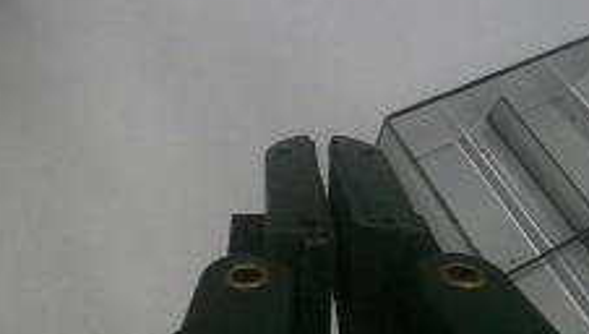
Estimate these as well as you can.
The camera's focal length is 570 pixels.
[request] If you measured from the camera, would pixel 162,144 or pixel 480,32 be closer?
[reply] pixel 162,144
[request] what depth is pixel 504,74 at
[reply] 213 mm
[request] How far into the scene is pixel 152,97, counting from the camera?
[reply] 242 mm
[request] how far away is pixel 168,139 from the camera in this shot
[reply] 233 mm
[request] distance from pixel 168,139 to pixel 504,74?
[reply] 133 mm
